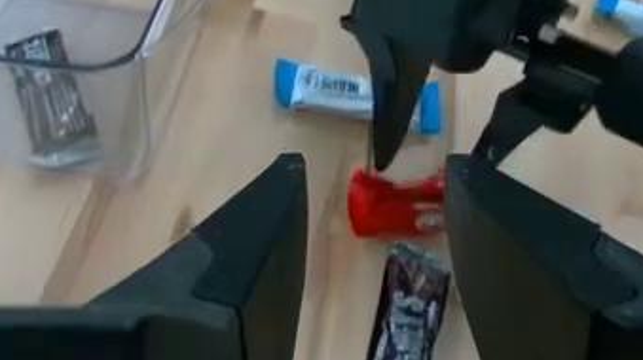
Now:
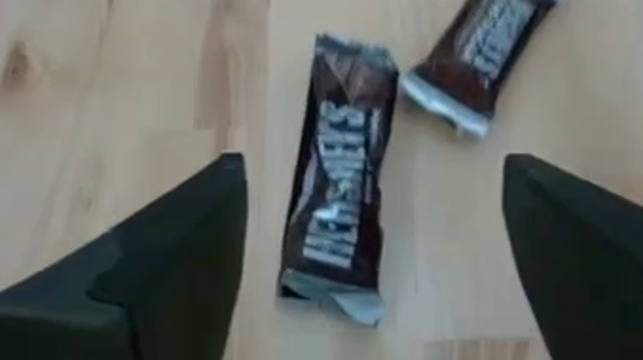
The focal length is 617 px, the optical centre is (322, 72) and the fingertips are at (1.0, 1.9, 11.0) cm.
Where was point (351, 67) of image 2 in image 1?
[417, 267]
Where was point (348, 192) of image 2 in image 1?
out of view
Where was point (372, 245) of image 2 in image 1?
out of view
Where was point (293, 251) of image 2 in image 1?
out of view
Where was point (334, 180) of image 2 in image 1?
[400, 352]
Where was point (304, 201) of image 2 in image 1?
out of view
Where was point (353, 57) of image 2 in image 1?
[419, 261]
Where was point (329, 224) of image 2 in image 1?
out of view
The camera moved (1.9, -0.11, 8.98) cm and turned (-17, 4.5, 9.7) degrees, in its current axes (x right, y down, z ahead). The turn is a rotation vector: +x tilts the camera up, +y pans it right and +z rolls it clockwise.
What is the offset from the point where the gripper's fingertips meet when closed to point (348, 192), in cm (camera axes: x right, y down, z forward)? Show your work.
Same point in image 1: out of view, so can't triangulate
Depth ≈ 18.0 cm
Right of the camera = (x - centre x) * depth / focal length = (348 - 322) * 18.0 / 617 = 0.8 cm
Down from the camera = (y - centre y) * depth / focal length = (192 - 72) * 18.0 / 617 = 3.5 cm
From the fingertips = (right, down, depth) - fingertips = (0.8, 3.5, 18.0) - (1.0, 1.9, 11.0) = (-0.2, 1.6, 7.0) cm
Is that point where the fingertips would close? no
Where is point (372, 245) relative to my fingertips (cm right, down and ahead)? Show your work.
Same point in image 1: out of view, so can't triangulate
Depth ≈ 17.6 cm
Right of the camera = (x - centre x) * depth / focal length = (372 - 322) * 17.6 / 617 = 1.4 cm
Down from the camera = (y - centre y) * depth / focal length = (245 - 72) * 17.6 / 617 = 4.9 cm
From the fingertips = (right, down, depth) - fingertips = (1.4, 4.9, 17.6) - (1.0, 1.9, 11.0) = (0.4, 3.0, 6.6) cm
Is that point where the fingertips would close? no
